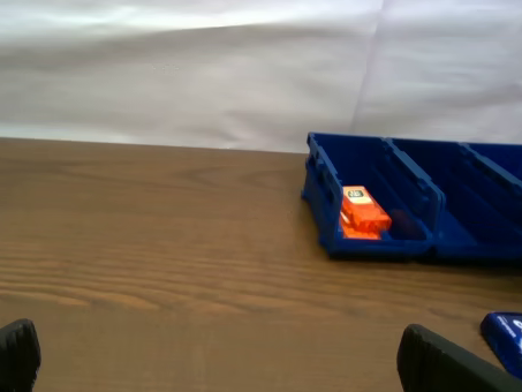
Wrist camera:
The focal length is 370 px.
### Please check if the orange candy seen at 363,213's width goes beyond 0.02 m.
yes

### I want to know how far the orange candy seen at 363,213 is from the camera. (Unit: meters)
0.387 m

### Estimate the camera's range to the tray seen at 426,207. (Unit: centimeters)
36.5 cm

